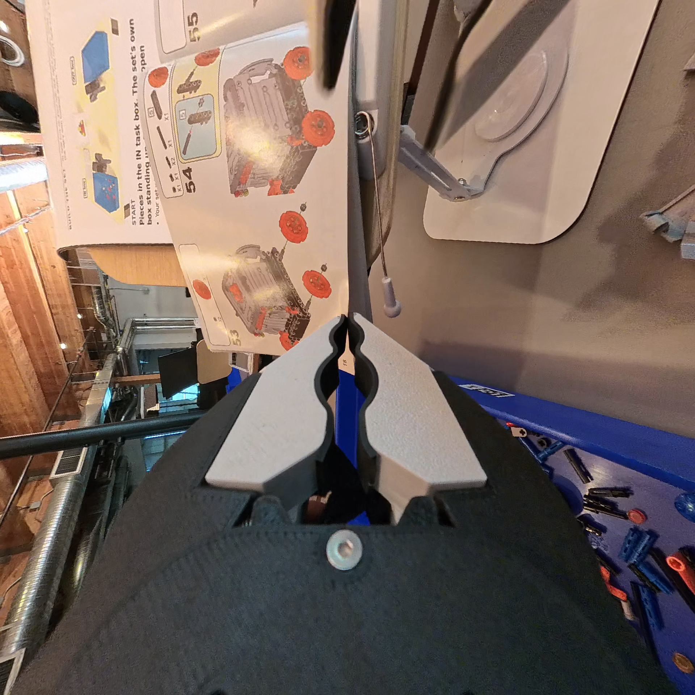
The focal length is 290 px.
Question: I want the one farther from the camera, the grey pin near (391, 300) or the printed card near (94, 131).
Answer: The printed card, by depth.

Question: depth of the instruction booklet near (263, 158)
Answer: I'd estimate 14.9 centimeters.

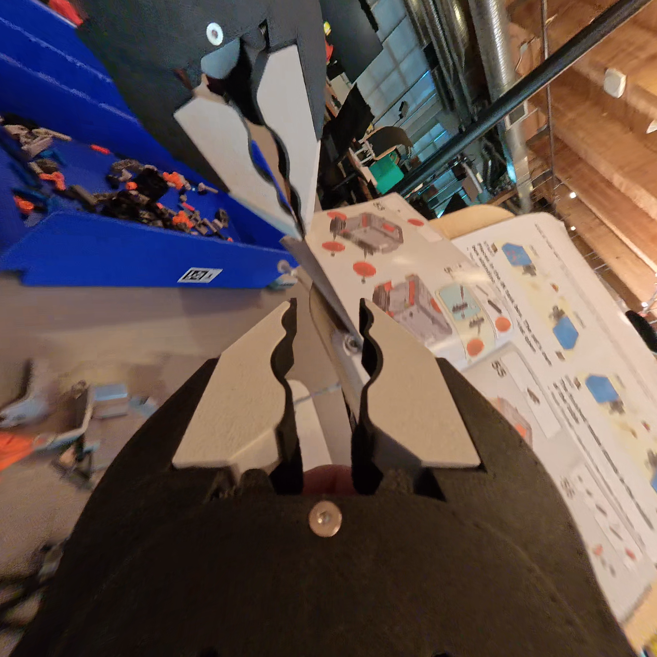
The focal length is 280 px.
Question: I want the one farther from the camera, the blue bin near (124, 248) or point (412, 369).
Answer: The blue bin near (124, 248), by depth.

Question: depth of point (78, 332)
Answer: I'd estimate 22.5 centimeters.

